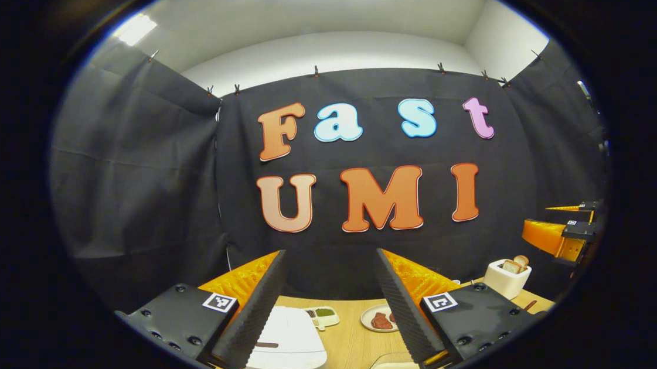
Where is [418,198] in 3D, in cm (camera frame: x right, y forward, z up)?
(38.6, 73.7, -7.0)

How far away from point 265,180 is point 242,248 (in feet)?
1.559

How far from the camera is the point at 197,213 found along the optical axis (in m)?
0.801

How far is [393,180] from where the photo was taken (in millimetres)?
770

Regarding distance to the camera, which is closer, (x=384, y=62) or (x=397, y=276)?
(x=397, y=276)

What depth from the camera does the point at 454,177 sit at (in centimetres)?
70.0

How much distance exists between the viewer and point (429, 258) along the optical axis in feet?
2.261

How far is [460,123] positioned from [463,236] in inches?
23.85

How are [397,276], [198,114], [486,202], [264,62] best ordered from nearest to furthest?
[397,276]
[486,202]
[198,114]
[264,62]

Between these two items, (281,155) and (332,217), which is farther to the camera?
(281,155)

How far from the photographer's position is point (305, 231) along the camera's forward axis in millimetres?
856

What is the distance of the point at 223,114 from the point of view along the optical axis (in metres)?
1.077

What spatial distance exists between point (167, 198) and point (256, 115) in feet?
2.455

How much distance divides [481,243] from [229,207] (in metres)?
1.360

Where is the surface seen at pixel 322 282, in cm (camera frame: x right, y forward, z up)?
(-3.1, 80.7, -54.8)

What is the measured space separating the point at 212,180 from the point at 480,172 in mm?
1423

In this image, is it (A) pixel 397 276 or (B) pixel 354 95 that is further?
(B) pixel 354 95

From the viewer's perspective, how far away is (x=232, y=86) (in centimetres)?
116.2

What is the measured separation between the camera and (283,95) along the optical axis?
39.24 inches

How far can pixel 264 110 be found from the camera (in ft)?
3.321

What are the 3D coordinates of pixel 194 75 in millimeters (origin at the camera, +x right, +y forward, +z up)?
(-1539, 1367, 1395)

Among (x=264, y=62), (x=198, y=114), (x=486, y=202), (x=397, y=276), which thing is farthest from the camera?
(x=264, y=62)

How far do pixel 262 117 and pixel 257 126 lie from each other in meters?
0.067
